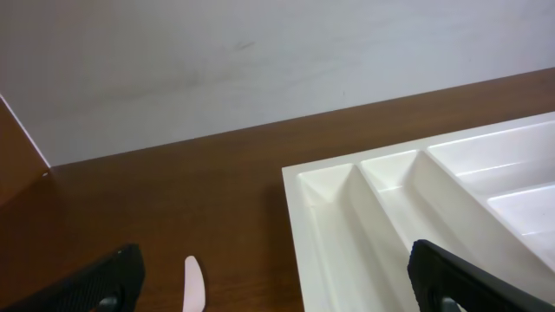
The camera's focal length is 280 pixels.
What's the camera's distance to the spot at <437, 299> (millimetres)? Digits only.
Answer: 82
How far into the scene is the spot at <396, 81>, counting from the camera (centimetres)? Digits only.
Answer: 58.5
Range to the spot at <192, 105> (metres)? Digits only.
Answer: 0.592
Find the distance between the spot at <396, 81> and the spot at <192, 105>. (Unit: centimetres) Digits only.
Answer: 43.1
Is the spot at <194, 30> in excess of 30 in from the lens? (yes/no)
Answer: No
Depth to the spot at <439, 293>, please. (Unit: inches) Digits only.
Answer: 3.2
